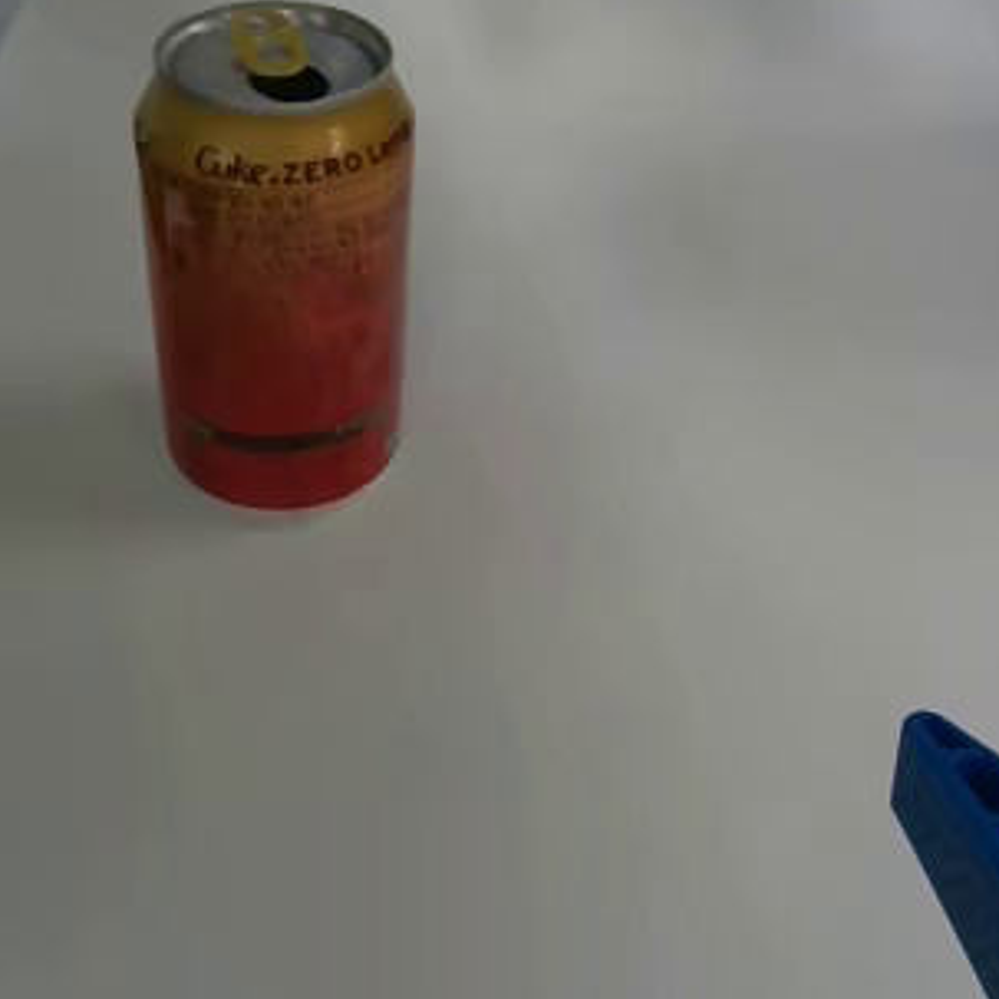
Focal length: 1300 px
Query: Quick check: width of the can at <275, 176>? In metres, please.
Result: Looks like 0.061 metres.
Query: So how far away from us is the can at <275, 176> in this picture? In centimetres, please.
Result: Roughly 28.2 centimetres.
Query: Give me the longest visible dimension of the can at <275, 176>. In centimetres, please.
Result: Roughly 12.9 centimetres.
